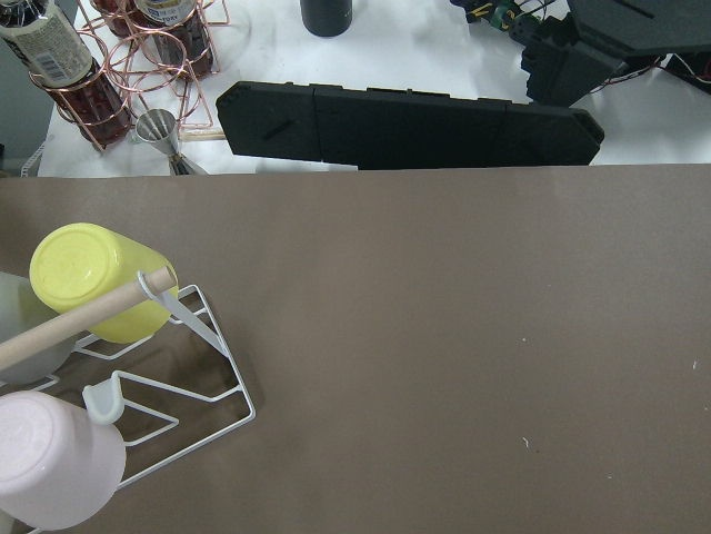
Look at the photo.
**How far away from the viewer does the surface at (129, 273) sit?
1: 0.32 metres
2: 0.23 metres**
1: 0.32 metres

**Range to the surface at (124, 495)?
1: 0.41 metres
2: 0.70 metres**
1: 0.41 metres

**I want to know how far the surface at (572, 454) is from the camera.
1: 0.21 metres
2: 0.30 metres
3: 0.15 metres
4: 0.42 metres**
4: 0.42 metres

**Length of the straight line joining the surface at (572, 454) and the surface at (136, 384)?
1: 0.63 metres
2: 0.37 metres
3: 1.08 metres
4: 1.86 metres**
2: 0.37 metres

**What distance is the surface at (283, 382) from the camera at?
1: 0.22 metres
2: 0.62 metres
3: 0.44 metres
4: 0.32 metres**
3: 0.44 metres

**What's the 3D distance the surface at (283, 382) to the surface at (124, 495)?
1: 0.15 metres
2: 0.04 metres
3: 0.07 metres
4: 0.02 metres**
1: 0.15 metres

